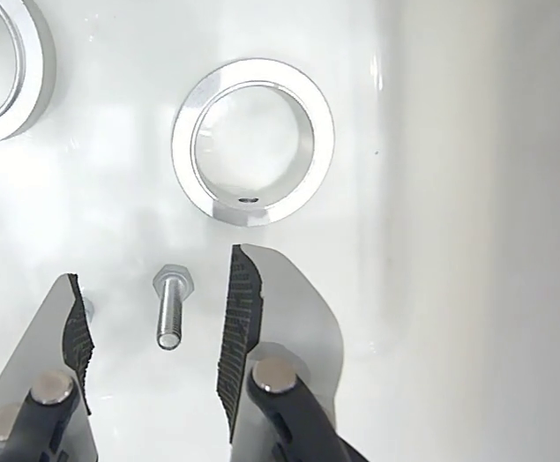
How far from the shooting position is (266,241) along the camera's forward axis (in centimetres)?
16.0

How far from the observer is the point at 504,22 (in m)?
0.147

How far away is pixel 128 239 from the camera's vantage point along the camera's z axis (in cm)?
14.9

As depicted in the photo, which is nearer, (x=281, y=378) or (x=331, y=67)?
(x=281, y=378)

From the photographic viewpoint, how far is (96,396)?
169 millimetres

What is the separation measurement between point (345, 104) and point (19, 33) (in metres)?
0.100

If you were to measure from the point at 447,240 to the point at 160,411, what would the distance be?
0.139m

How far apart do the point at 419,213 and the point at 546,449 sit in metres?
0.086

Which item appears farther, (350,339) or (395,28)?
(350,339)

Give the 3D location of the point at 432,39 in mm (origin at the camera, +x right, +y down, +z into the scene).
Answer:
(45, -58, 147)

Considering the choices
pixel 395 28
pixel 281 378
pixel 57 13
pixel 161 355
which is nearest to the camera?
pixel 281 378

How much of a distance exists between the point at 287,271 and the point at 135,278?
2.79 inches

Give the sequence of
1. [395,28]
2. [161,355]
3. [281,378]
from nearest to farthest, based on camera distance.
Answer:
1. [281,378]
2. [395,28]
3. [161,355]

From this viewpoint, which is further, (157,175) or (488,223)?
(488,223)

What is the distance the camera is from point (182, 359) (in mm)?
171

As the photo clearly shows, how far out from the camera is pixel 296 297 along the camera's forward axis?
105mm

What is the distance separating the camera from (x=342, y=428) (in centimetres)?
20.0

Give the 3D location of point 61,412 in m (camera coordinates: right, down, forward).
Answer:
(-0.042, 0.035, 0.072)

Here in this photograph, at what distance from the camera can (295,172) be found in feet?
0.487

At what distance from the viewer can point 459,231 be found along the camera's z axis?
0.565 feet

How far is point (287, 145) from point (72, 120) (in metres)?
0.072

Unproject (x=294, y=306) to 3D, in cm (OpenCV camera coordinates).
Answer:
(0.3, 1.8, 10.3)

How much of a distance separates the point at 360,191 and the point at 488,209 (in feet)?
0.161
